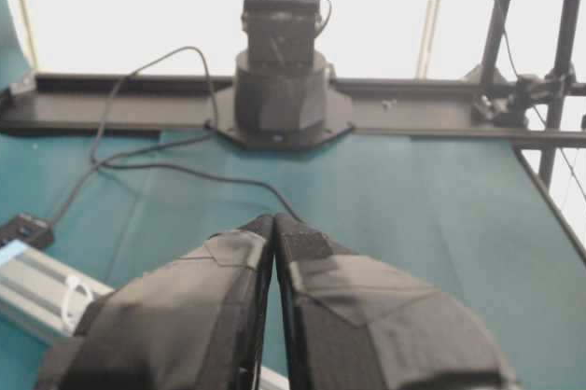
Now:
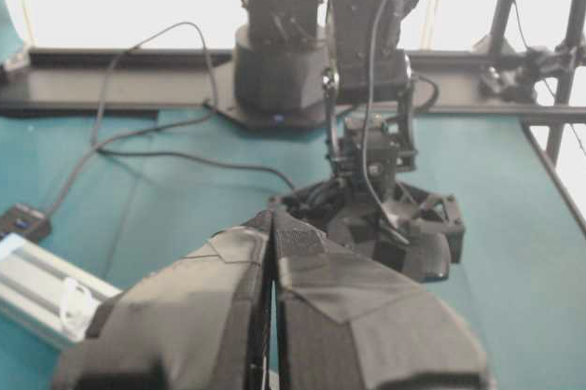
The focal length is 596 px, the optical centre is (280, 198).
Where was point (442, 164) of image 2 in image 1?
[437, 183]
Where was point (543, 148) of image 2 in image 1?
[535, 171]
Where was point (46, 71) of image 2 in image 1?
[51, 95]
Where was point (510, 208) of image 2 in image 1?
[504, 224]
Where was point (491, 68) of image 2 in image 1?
[483, 96]
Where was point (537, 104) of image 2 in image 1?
[528, 129]
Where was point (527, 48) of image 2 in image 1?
[518, 76]
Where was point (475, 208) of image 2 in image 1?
[469, 224]
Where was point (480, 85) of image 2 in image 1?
[472, 112]
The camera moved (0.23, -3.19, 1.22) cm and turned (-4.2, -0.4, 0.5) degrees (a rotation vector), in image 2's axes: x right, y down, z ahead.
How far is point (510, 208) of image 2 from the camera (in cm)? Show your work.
In image 1: (504, 224)
Lens distortion: small
Without the rotation = (504, 224) rotated by (4.2, 0.4, -0.5) degrees = (509, 178)
Parallax in y = 178 - 208 = -30 px
Pixels from centre = 178 - 198 = -20 px
Depth = (focal length * move down - pixels from centre * move ahead) / parallax = (596 * (-3.19) - (-20) * 1.22) / (-30) = (-1901.24 - (-24.4)) / (-30) = -1876.84 / (-30) = 62.6 cm
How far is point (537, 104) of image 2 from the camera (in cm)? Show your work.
In image 1: (528, 129)
Lens distortion: small
Without the rotation = (528, 129) rotated by (4.2, 0.4, -0.5) degrees = (535, 82)
Parallax in y = 82 - 104 = -22 px
Pixels from centre = 82 - 198 = -116 px
Depth = (focal length * move down - pixels from centre * move ahead) / parallax = (596 * (-3.19) - (-116) * 1.22) / (-22) = (-1901.24 - (-141.52)) / (-22) = -1759.72 / (-22) = 80.0 cm
